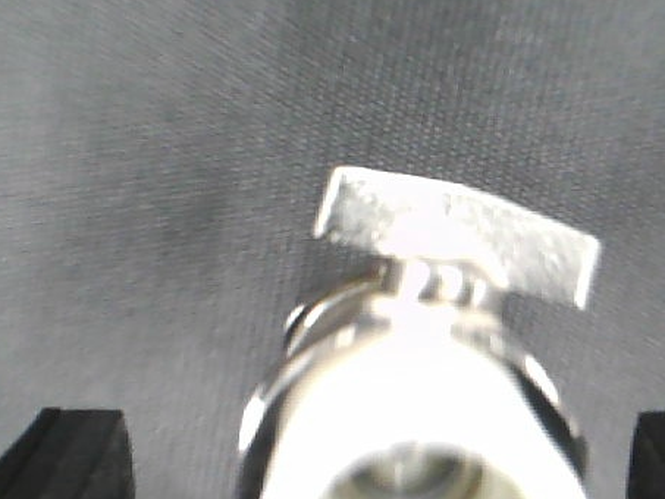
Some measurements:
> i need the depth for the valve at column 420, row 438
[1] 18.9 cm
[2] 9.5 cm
[2]
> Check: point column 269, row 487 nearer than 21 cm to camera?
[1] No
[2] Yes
[2]
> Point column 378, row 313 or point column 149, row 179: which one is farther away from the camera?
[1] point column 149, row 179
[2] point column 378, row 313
[1]
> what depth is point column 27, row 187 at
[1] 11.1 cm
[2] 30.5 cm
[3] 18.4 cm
[3]
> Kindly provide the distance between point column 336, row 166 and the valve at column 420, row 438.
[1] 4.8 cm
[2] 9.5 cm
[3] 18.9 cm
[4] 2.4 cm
[2]
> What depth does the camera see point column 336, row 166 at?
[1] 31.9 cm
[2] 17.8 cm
[2]
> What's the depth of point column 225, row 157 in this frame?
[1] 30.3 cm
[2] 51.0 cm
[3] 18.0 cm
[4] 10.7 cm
[3]
